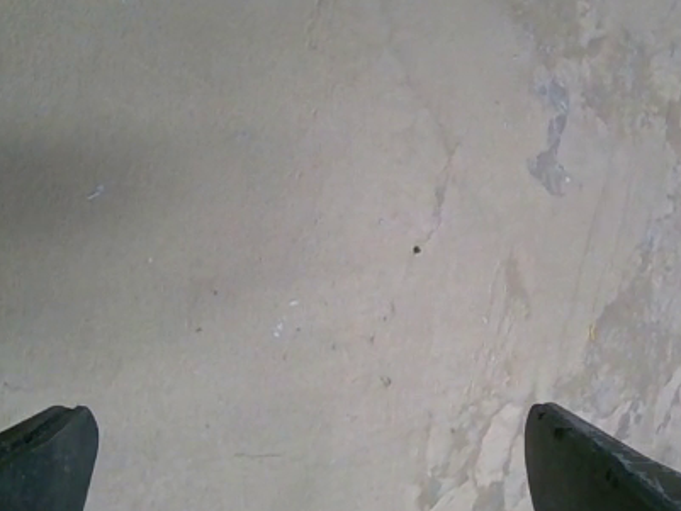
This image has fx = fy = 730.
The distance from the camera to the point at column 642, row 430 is 44.5 centimetres.
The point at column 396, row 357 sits 30.2 centimetres from the camera.
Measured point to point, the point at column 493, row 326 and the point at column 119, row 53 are 20.7 centimetres apart.
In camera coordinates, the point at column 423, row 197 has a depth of 31.0 centimetres.
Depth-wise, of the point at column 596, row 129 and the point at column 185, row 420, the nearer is the point at column 185, row 420.
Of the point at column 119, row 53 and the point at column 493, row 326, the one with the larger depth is the point at column 493, row 326.
